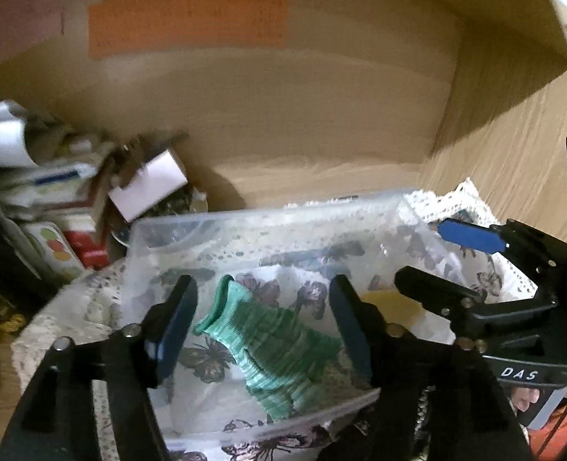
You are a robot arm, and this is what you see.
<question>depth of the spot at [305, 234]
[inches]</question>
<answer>About 11.5 in.</answer>
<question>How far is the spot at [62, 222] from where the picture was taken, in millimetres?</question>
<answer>Around 150 mm.</answer>
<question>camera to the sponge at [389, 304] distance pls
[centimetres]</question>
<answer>That's 20.7 cm.</answer>
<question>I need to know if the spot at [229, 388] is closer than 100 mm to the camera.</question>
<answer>no</answer>
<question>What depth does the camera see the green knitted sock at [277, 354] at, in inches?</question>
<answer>It's roughly 6.5 in from the lens.</answer>
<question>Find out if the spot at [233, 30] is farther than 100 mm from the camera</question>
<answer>yes</answer>
